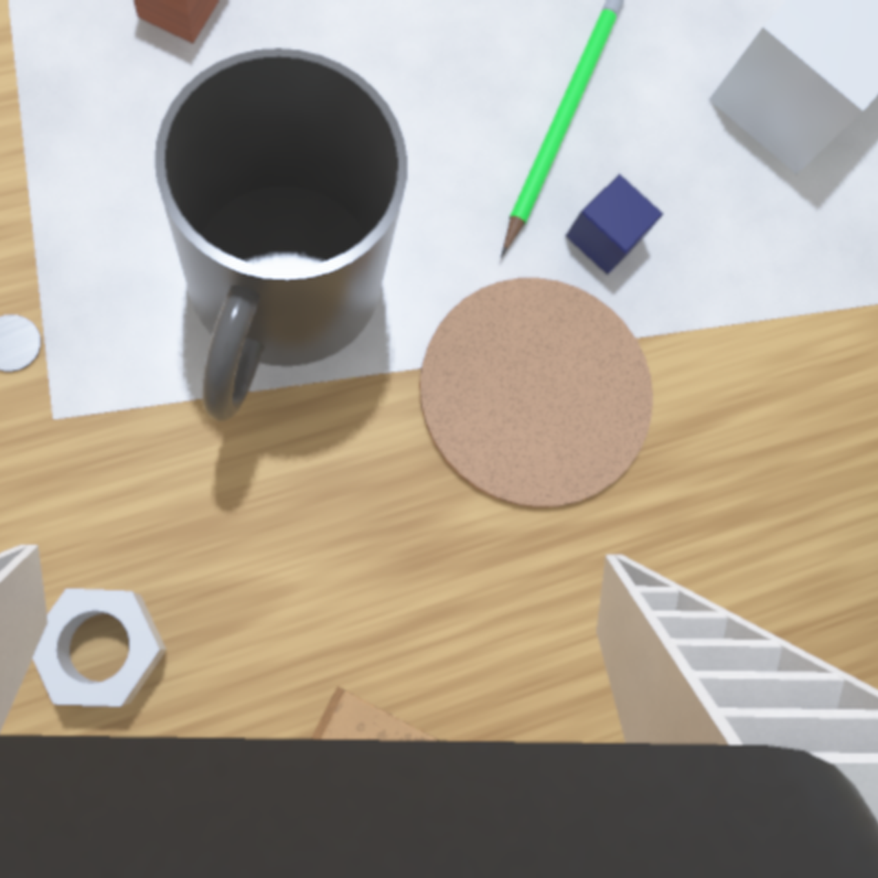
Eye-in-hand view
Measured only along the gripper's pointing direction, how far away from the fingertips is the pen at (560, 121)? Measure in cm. 26.5 centimeters
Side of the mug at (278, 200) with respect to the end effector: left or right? left
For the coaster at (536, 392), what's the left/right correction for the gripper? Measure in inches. right 2.8 inches
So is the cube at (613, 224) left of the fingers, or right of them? right
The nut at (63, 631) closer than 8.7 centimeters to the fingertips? no
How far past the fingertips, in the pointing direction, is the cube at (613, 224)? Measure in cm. 22.2 centimeters
